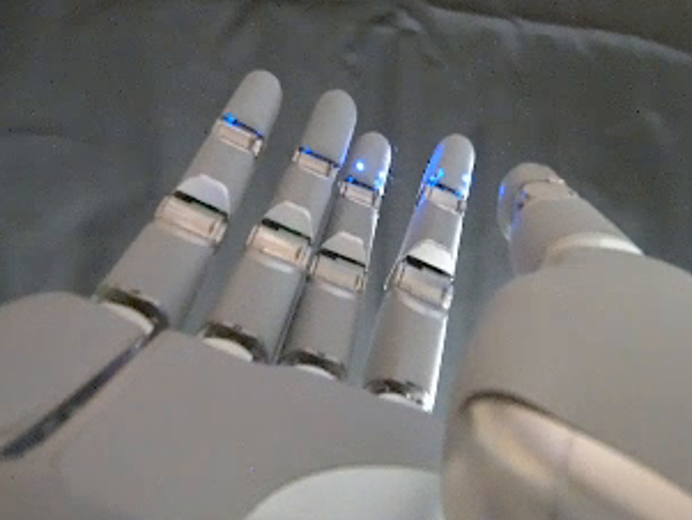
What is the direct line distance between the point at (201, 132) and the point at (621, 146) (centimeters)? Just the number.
42
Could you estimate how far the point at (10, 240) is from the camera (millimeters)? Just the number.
339
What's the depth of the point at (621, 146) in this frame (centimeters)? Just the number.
51
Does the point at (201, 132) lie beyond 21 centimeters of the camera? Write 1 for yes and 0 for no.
1
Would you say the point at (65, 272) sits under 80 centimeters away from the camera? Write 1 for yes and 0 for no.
1
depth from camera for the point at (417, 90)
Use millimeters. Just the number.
415
